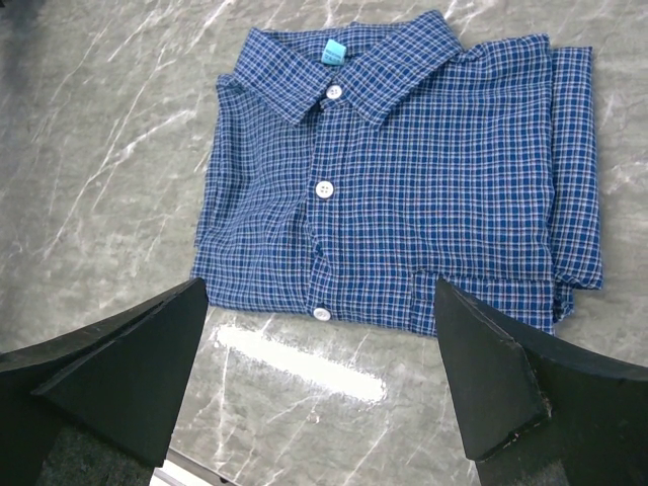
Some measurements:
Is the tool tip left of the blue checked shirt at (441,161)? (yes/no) Yes.
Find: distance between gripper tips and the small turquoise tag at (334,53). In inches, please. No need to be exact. 9 inches.
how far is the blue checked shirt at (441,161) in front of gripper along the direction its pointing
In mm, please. 139 millimeters.
